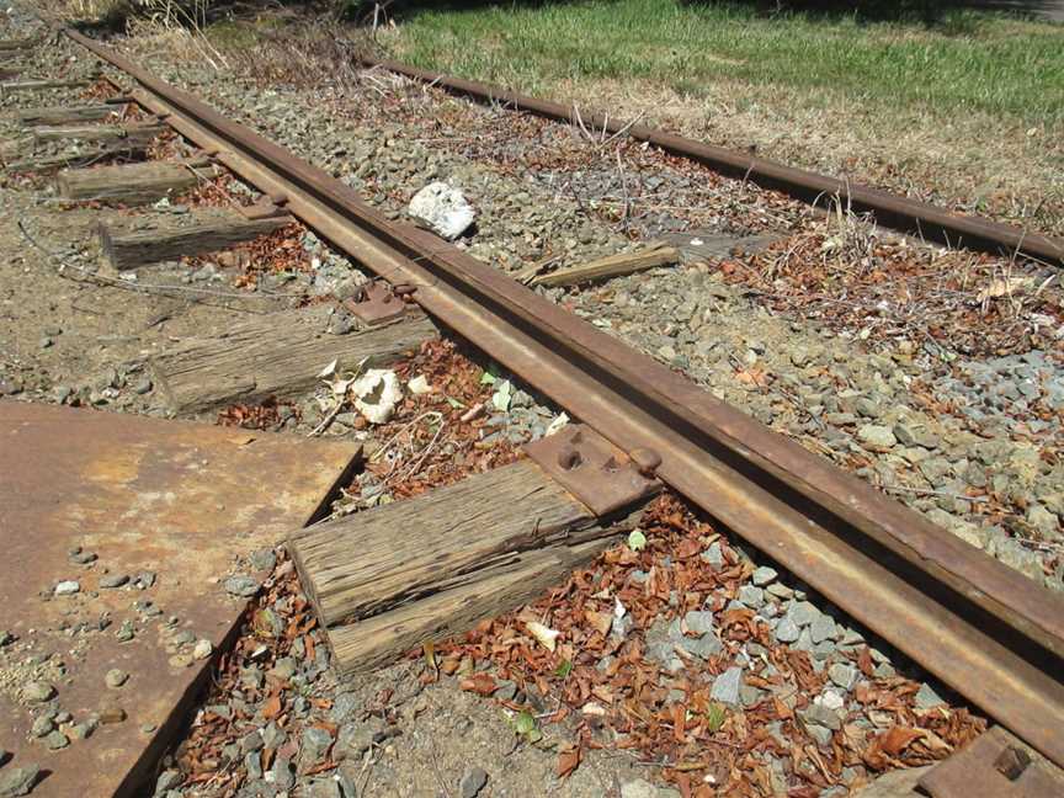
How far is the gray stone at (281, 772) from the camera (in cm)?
177.0
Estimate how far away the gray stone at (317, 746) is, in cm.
181.8
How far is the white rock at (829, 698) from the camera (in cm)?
188.9
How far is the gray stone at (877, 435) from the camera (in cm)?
253.9
